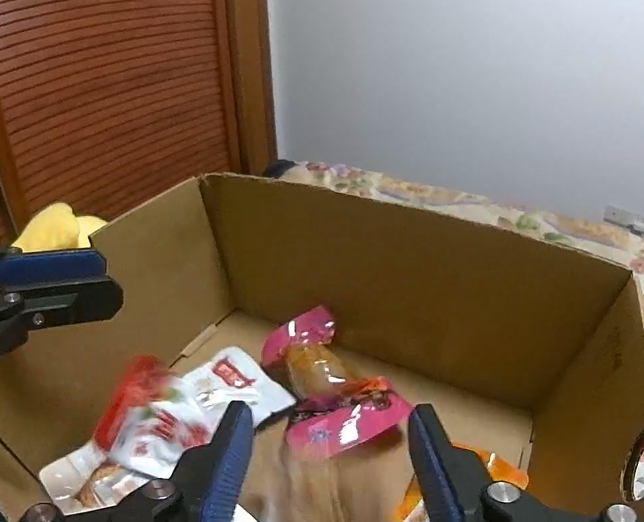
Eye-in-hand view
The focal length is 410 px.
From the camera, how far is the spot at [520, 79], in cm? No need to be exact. 154 cm
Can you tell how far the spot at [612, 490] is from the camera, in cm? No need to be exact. 10 cm
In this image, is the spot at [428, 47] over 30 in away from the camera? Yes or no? Yes
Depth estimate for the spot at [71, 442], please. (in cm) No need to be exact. 22 cm
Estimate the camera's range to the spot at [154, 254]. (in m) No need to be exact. 0.28 m
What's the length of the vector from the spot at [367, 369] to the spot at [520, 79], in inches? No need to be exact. 69 in
